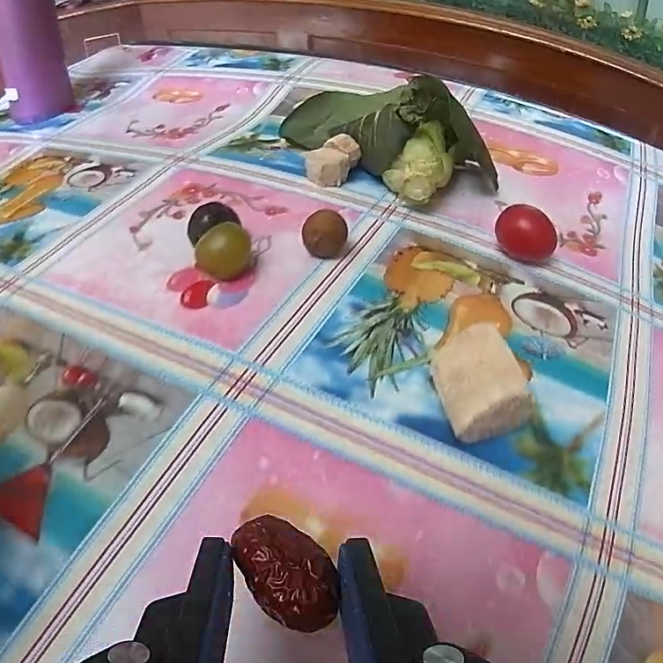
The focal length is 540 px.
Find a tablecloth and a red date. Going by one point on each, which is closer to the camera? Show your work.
Tablecloth: at (459, 496), depth ~ 17.2 cm
Red date: at (287, 573), depth ~ 11.5 cm
Compare the depths: 11.5 < 17.2
Answer: red date
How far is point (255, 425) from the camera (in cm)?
19.2
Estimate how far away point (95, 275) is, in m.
0.252
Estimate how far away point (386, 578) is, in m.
0.156
